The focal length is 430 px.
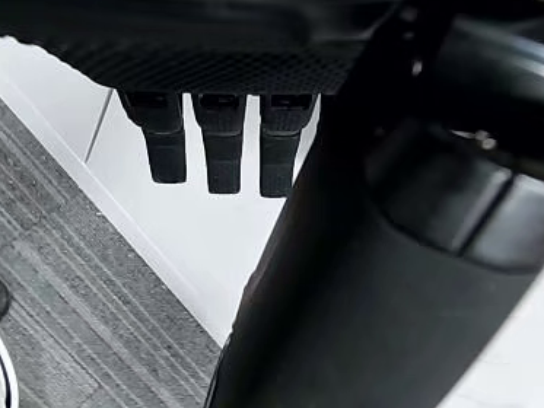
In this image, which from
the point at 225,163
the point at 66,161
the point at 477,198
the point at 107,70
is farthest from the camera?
the point at 66,161

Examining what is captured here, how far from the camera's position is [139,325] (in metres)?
0.579

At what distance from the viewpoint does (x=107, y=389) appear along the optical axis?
21.50 inches

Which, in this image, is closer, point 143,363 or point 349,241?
point 349,241

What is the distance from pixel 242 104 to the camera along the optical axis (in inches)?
4.87

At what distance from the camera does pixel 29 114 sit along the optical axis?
1.697ft

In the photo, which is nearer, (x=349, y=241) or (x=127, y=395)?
(x=349, y=241)

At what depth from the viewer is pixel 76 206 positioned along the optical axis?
573mm

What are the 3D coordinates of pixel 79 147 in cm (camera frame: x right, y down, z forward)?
(-21.4, -6.3, 48.1)

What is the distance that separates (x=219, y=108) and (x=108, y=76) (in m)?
0.044

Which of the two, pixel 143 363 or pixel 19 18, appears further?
pixel 143 363

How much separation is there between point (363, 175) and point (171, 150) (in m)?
0.113

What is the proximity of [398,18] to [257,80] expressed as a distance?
0.115 ft

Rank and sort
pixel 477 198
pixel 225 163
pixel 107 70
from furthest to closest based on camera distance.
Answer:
pixel 225 163, pixel 107 70, pixel 477 198

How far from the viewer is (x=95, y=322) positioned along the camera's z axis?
555mm

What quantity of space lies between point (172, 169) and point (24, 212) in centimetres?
47.8

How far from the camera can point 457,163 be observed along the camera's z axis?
0.041 m

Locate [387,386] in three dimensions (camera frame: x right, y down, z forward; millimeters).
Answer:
(15, 23, 55)

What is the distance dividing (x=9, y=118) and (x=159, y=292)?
0.300 m

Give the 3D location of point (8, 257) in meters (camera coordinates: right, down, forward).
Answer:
(-0.327, 0.066, 0.526)

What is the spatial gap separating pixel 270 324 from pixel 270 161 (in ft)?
0.332

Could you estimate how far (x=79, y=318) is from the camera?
54.8 centimetres

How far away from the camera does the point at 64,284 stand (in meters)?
0.548
